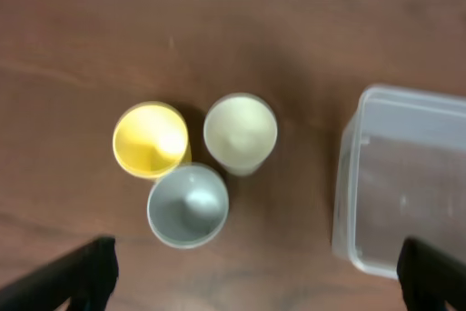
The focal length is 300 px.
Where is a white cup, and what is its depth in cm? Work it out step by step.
Position in the image: (240, 127)
Endpoints: (214, 104), (267, 157)
Span in the image = √((267 − 214)² + (157 − 104)²) = 75 px
Real span ≈ 8.0 cm
Distance = focal length × real span / span in the image = 300 × 8.0 / 75 = 32.0 cm
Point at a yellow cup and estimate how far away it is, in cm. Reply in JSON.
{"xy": [152, 150], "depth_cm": 37.4}
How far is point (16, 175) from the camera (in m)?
0.37
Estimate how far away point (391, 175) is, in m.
0.38
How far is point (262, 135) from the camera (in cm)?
31.5
